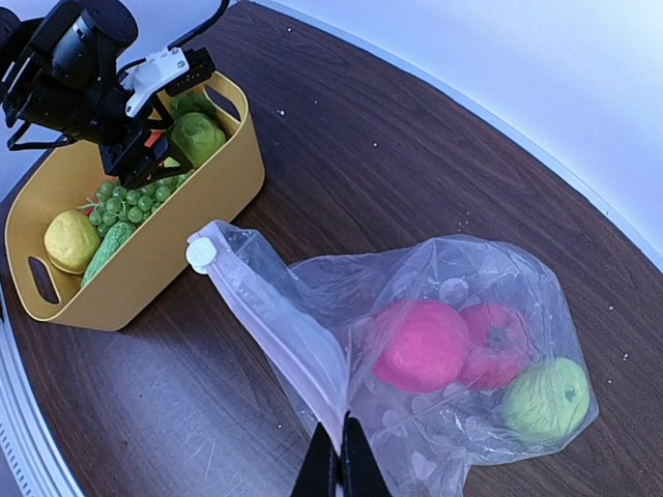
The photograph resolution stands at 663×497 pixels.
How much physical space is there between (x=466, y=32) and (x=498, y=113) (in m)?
0.12

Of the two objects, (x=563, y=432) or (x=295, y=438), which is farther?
(x=295, y=438)

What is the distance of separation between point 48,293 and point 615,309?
0.71m

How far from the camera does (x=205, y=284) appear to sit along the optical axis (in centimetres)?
36.6

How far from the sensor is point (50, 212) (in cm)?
35.5

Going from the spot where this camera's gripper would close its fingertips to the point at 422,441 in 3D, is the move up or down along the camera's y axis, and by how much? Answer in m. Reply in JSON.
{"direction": "down", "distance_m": 0.114}

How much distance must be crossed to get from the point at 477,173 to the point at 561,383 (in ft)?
0.82

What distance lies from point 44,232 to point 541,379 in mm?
580

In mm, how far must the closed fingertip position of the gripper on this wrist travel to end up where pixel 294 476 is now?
254

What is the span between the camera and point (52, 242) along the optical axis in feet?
1.06

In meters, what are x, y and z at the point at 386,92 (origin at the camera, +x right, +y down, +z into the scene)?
(0.069, -0.209, 0.445)

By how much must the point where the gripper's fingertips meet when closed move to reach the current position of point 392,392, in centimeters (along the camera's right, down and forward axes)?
(4.5, 6.8, 18.2)

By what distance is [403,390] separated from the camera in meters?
0.27

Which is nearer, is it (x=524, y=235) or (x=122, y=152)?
(x=122, y=152)

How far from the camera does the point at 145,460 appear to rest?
29.4 cm

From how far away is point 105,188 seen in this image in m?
0.36

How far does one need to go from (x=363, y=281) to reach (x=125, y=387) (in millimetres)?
293

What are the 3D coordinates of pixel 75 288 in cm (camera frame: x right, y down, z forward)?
(-31.8, 5.1, 34.4)

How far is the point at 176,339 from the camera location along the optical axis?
1.130 ft

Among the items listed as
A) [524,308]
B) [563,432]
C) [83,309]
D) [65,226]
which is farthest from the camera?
[65,226]

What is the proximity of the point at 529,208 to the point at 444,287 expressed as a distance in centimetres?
15.3

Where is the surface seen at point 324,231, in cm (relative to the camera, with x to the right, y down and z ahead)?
(-1.3, -1.6, 37.5)

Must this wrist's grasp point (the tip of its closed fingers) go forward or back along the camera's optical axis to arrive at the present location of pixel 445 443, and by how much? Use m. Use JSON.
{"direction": "forward", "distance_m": 0.173}

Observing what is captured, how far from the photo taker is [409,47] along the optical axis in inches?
17.97

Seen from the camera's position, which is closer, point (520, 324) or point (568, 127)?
point (520, 324)

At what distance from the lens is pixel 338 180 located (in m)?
0.40

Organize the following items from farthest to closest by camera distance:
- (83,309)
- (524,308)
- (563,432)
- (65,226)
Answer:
1. (65,226)
2. (524,308)
3. (83,309)
4. (563,432)
